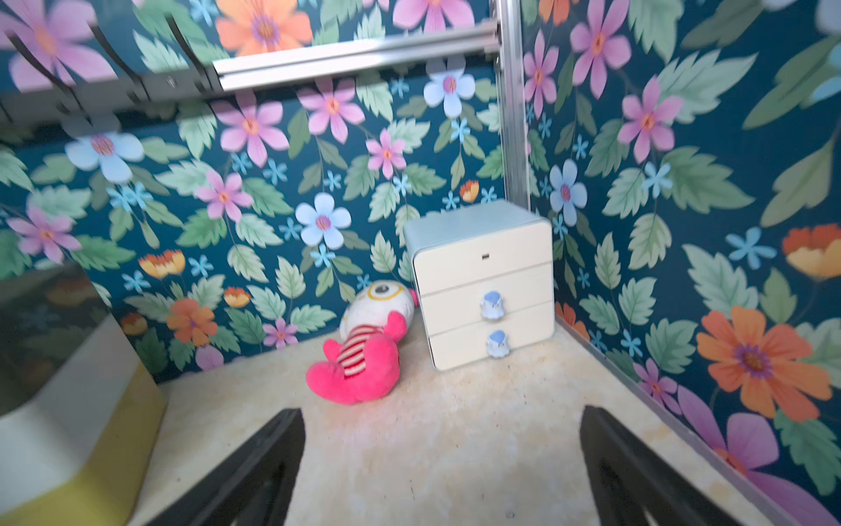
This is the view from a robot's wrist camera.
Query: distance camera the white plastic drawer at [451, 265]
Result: 35.3 cm.
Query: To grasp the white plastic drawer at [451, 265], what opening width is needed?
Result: Approximately 5.1 cm.
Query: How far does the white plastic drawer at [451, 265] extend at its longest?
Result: 17.0 cm, roughly.
